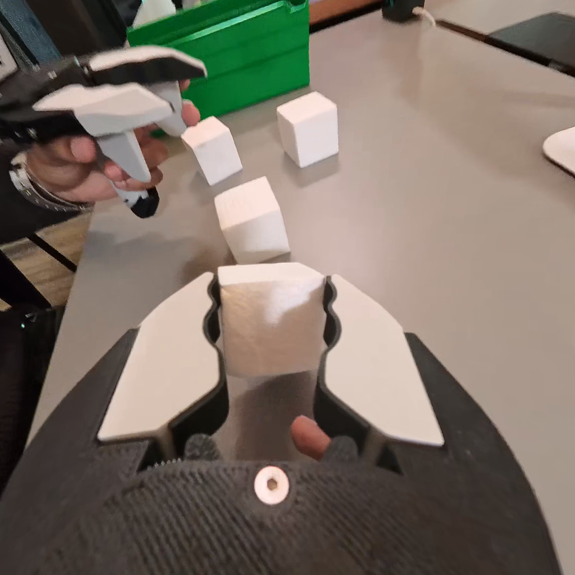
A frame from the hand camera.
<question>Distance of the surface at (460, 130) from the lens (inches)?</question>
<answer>Roughly 12.2in.</answer>
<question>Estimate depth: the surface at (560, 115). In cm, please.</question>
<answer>Roughly 29.3cm.</answer>
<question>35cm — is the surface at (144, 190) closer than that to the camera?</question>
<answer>Yes.</answer>
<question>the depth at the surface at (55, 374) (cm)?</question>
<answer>Depth: 22.2cm.</answer>
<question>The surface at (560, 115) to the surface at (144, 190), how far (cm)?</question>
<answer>Roughly 41.5cm in a straight line.</answer>
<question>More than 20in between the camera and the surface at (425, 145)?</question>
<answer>No.</answer>
